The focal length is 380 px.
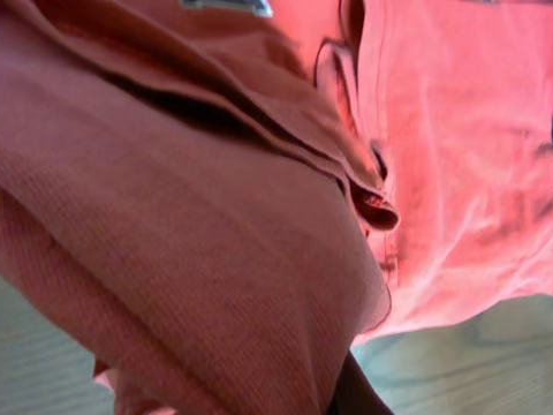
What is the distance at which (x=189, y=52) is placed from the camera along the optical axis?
6.73 inches

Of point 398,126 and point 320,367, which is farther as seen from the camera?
point 398,126

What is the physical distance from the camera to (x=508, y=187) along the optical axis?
0.250m

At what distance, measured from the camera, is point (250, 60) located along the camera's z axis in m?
0.191

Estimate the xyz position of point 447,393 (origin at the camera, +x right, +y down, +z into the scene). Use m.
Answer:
(0.141, 0.153, 0.297)

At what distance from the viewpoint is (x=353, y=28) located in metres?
0.210

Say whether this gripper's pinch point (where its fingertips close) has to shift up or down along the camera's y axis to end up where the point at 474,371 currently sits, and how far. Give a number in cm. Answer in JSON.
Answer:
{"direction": "down", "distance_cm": 10.4}

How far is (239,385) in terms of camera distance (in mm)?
71

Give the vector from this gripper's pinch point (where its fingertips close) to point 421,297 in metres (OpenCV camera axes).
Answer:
(0.091, 0.027, 0.149)

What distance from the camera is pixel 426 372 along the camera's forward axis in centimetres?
28.6

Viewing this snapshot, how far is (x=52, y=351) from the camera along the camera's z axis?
0.696 feet

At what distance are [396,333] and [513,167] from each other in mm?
145

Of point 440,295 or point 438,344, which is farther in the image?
point 438,344

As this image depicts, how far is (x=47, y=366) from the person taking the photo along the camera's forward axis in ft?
0.699

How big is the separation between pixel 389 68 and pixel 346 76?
0.098ft

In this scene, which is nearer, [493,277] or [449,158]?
[449,158]

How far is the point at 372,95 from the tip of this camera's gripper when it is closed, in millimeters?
165

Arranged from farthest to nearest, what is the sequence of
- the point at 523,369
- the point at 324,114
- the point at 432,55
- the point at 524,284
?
the point at 523,369 → the point at 524,284 → the point at 432,55 → the point at 324,114

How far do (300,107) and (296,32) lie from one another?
45mm

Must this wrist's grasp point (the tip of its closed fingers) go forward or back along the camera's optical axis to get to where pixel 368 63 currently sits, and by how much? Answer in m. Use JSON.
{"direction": "forward", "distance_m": 0.116}

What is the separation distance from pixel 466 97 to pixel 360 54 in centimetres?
8.2

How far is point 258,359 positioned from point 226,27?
0.570 feet

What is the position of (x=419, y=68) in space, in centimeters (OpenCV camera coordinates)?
(8.8, -8.5, 22.3)

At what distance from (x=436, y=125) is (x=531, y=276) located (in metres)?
0.147

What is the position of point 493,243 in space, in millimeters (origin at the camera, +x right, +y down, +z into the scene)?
(151, 25, 250)

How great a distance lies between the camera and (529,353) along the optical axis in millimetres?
314

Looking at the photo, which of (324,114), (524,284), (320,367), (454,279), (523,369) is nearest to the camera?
(320,367)
